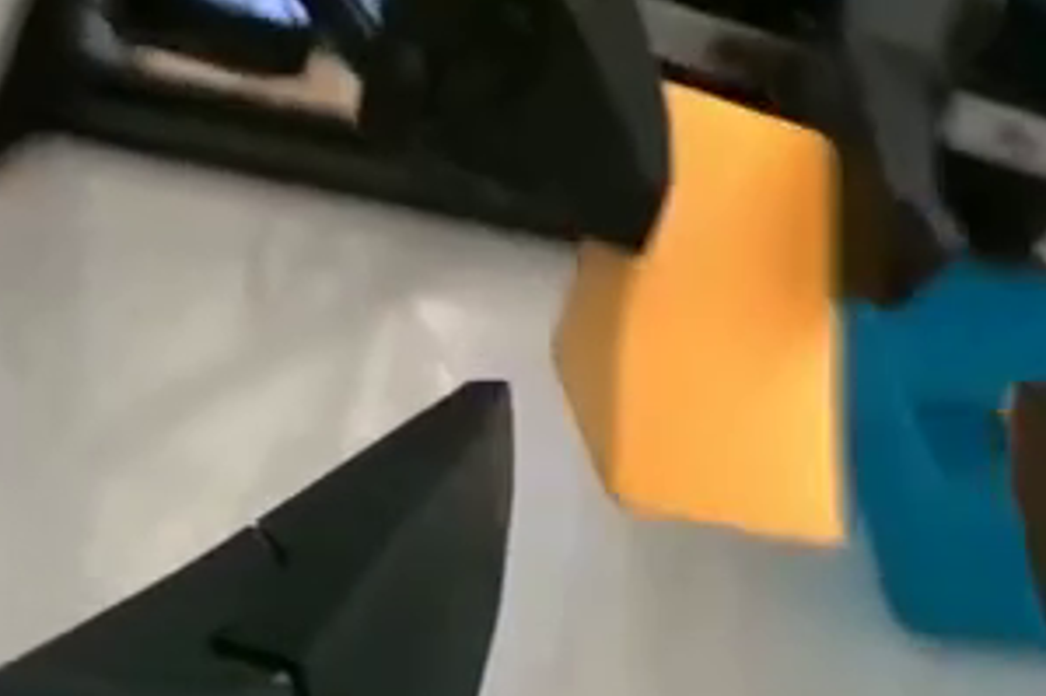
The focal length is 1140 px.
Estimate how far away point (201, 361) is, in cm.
45.0
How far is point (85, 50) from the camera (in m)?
0.570
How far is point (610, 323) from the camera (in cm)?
12.6
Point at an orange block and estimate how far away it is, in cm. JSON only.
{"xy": [701, 330], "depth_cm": 12.5}
